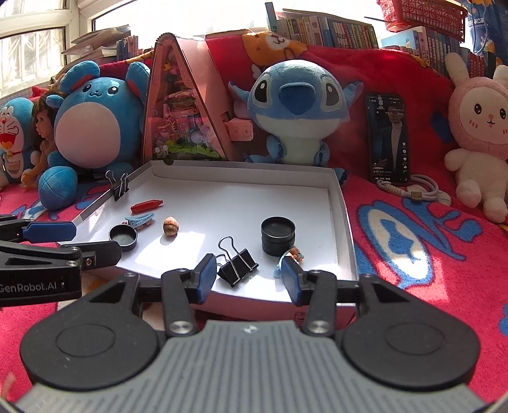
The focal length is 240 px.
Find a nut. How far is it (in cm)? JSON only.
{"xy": [170, 225], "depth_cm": 25.0}
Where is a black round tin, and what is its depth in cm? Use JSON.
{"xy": [277, 235], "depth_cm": 22.7}
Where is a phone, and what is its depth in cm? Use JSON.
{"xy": [389, 136], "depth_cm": 35.0}
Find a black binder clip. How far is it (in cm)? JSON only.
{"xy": [238, 266], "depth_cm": 20.5}
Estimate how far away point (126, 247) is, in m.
0.225
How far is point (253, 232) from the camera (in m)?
0.261
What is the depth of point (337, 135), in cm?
38.6
